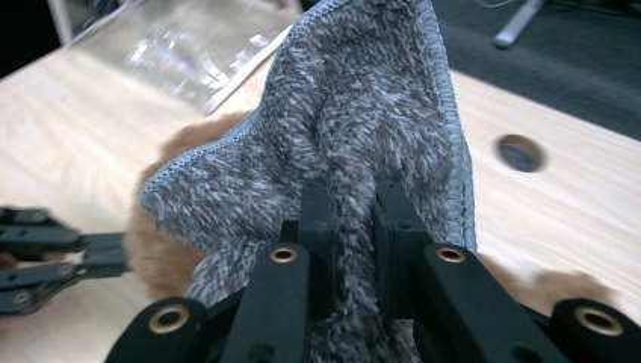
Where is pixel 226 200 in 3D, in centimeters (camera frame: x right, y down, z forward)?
(-3.1, 0.6, 11.0)

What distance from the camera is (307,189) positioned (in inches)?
3.82

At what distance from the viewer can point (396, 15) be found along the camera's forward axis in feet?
0.405

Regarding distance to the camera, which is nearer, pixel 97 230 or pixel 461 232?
pixel 461 232

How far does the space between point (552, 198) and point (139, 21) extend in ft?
1.808

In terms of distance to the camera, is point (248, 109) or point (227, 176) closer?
point (227, 176)

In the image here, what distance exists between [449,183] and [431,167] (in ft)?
0.038

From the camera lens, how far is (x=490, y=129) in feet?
1.156

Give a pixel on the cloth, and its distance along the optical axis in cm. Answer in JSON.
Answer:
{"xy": [356, 152], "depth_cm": 10.8}

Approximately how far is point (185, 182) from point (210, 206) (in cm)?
1.4

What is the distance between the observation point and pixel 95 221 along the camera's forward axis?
0.288 m

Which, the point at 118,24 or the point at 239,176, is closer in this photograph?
the point at 239,176

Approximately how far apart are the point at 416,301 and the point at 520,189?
28.8 cm

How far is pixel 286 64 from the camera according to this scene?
0.124m

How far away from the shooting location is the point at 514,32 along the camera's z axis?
1481mm

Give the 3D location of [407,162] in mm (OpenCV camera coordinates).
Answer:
(30, -6, 112)

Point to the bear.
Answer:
(162,256)

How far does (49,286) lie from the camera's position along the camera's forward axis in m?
0.193

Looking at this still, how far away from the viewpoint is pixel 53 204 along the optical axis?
0.297m
